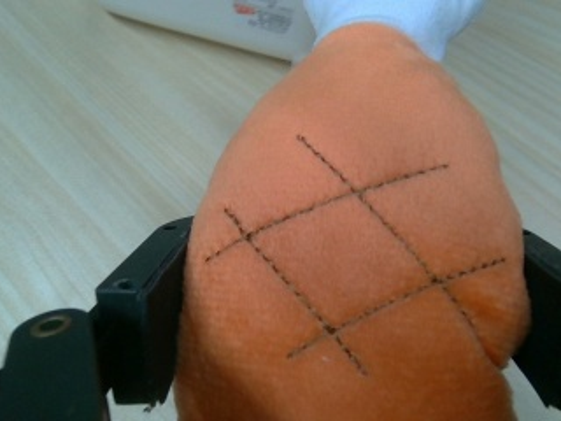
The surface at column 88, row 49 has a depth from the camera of 20.7 cm.
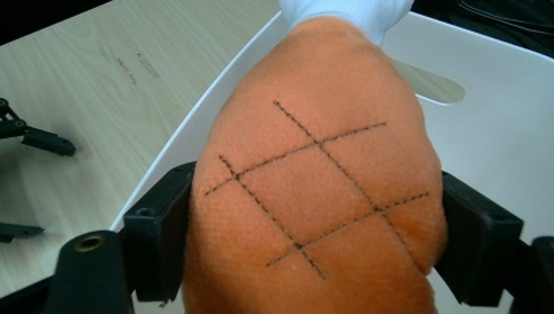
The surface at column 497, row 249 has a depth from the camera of 6.4 cm.
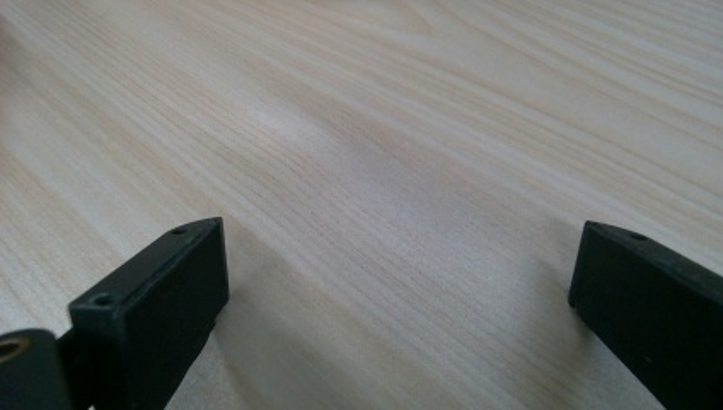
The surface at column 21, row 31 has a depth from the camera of 14.6 cm.
